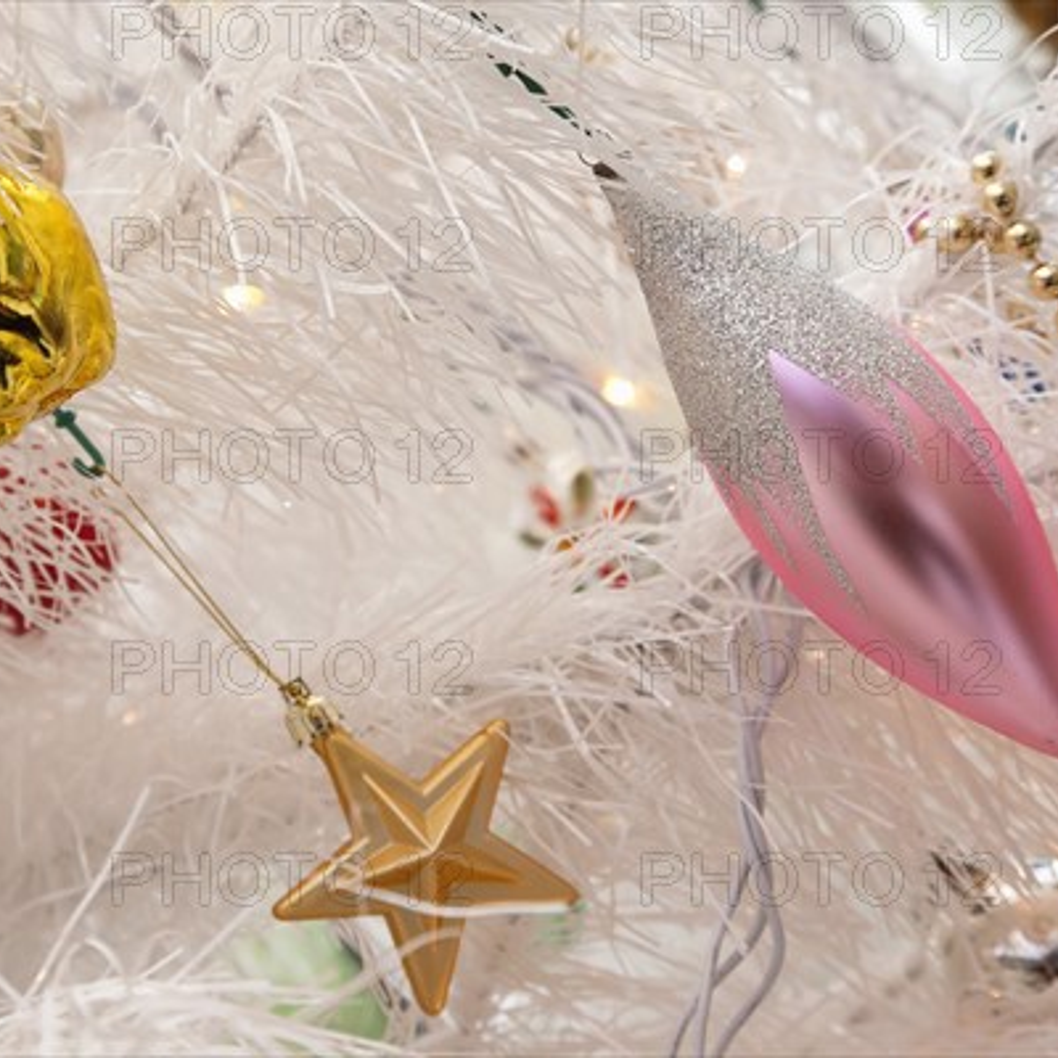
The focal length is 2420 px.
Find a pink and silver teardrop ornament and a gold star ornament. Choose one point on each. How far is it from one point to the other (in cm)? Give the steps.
Pink and silver teardrop ornament: pixel (863, 477), depth: about 38.2 cm
Gold star ornament: pixel (419, 850), depth: about 42.0 cm
Difference across the image: about 9.4 cm
Depth difference = 42.0 - 38.2 = 3.8 cm
Straight-line distance = sqrt(difference across the image^2 + depth difference^2) = sqrt(9.4^2 + 3.8^2) = 10.1 cm
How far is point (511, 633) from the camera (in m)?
0.45
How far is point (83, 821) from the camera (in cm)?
48.0
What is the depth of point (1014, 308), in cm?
44.4
